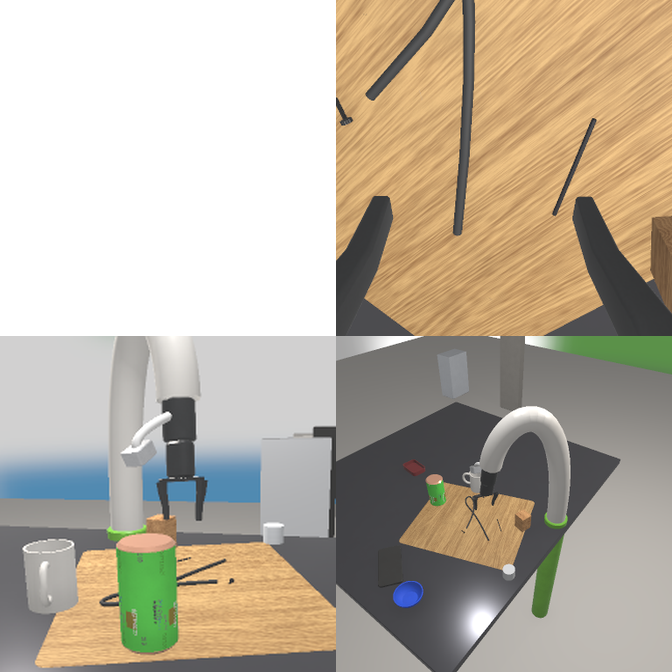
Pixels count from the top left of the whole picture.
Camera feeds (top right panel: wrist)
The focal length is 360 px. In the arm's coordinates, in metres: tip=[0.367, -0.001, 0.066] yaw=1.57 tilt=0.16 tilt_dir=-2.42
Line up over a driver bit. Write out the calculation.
Driver bit: at (574, 166)
Where the gripper would land: (499, 114)
Offset right in the image ~ 0.045 m
Offset up in the image ~ -0.030 m
Image right, in the arm's axes = (cos(yaw), sin(yaw)) = (cos(1.57), sin(1.57)) = (0.001, 1.000)
Image up, in the arm's axes = (-sin(yaw), cos(yaw)) = (-1.000, 0.001)
Move = offset right * image right + offset up * image up = 0.045 * (0.001, 1.000) + (-0.030) * (-1.000, 0.001) = (0.030, 0.045) m
New position = tip + move = (0.367, -0.001) + (0.030, 0.045) = (0.397, 0.044) m
Length of the move = sqrt(0.030**2 + 0.045**2) = 0.054 m
Lined up to begin with (within 0.02 m)? 0.054 >= 0.02, so no
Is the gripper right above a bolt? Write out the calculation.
Bolt: at (341, 111)
Where the gripper would land: (499, 114)
Offset right in the image ~ -0.093 m
Offset up in the image ~ -0.001 m
Image right, in the arm's axes = (cos(yaw), sin(yaw)) = (cos(1.57), sin(1.57)) = (0.001, 1.000)
Image up, in the arm's axes = (-sin(yaw), cos(yaw)) = (-1.000, 0.001)
Move = offset right * image right + offset up * image up = -0.093 * (0.001, 1.000) + (-0.001) * (-1.000, 0.001) = (0.001, -0.093) m
New position = tip + move = (0.367, -0.001) + (0.001, -0.093) = (0.368, -0.094) m
Length of the move = sqrt(0.001**2 + (-0.093)**2) = 0.093 m
Lined up (within 0.02 m)? 0.093 >= 0.02, so no
